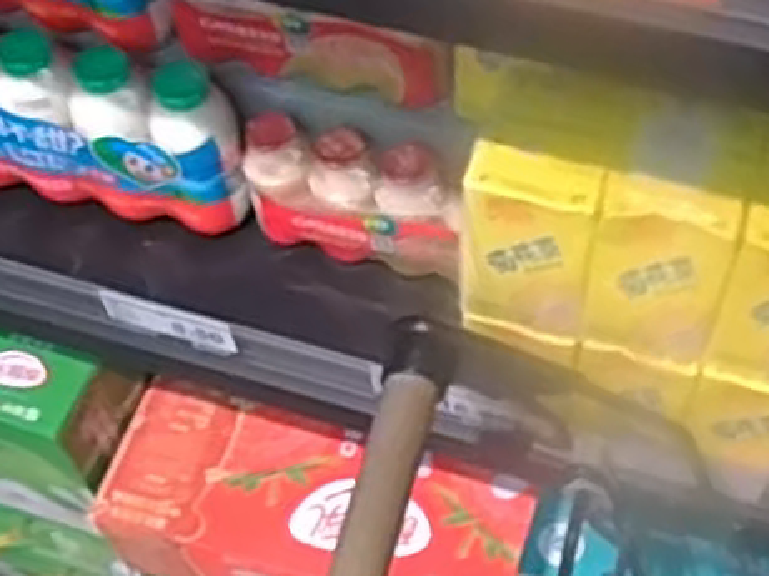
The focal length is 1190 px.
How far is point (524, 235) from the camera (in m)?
0.586
